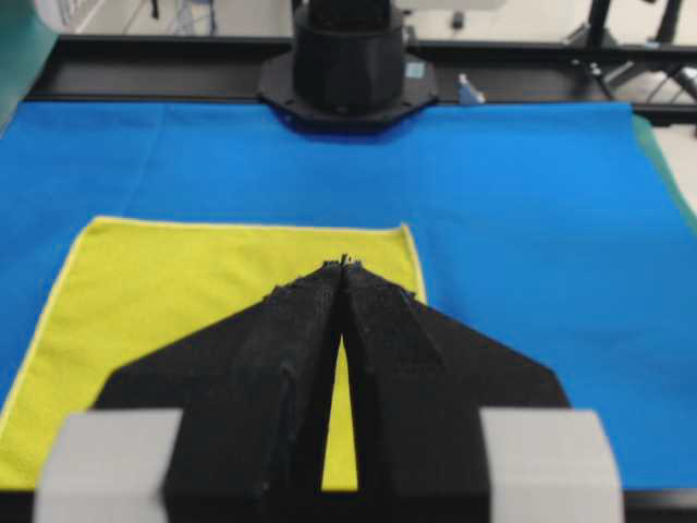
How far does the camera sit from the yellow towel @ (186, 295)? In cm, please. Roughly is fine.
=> Estimated at 52 cm.
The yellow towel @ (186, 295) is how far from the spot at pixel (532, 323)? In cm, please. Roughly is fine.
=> Approximately 26 cm.
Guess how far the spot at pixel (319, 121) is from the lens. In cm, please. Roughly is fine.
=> Estimated at 68 cm.
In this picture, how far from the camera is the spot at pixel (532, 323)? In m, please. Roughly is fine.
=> 0.50 m.
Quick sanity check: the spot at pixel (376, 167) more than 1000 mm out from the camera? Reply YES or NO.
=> NO
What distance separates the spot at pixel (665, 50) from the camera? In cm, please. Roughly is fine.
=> I'd estimate 80 cm.
